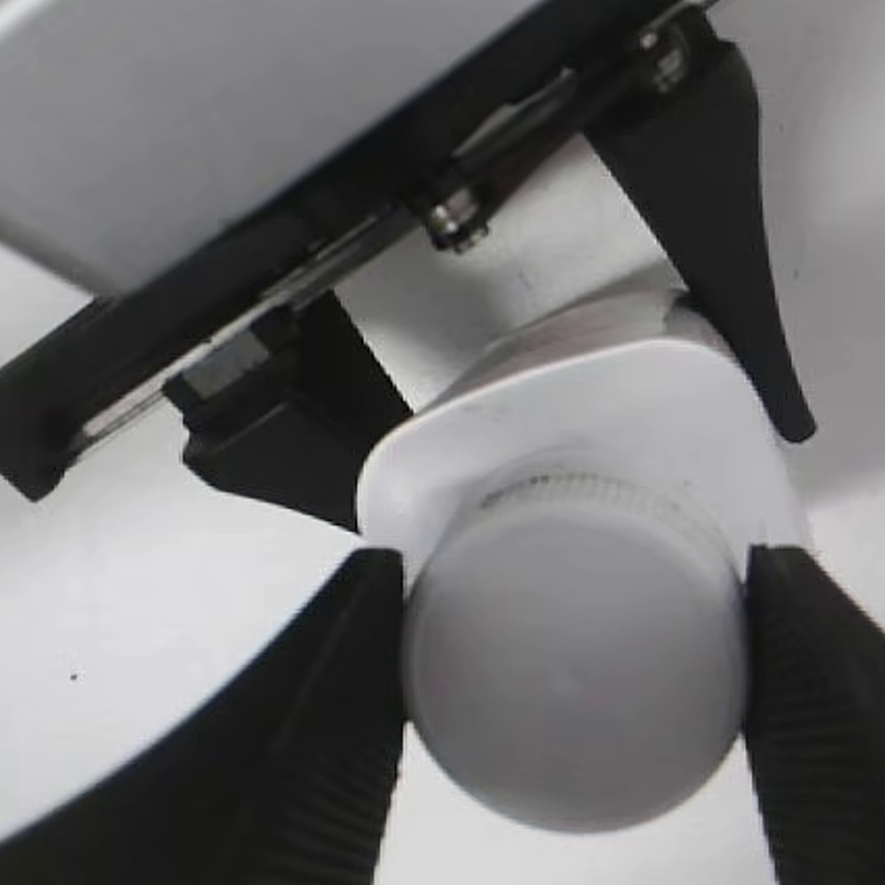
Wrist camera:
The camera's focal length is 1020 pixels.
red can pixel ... No red can in this image.
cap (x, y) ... 574,682
